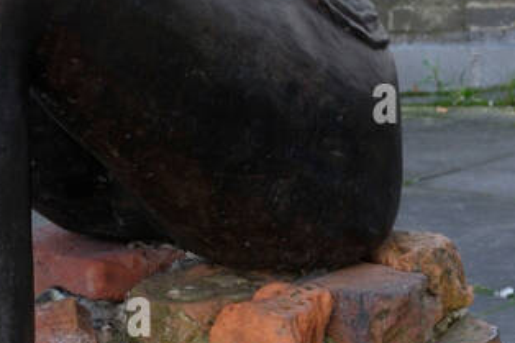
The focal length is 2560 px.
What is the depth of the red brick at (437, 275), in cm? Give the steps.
Opposite edges: (392, 234), (473, 303)
Actual span ≈ 13.6 cm
Span in pixels = √((473 − 392)² + (303 − 234)²) = 106 px
Distance = focal length × actual span ÷ span in pixels = 2560 × 13.6 ÷ 106 = 328.5 cm
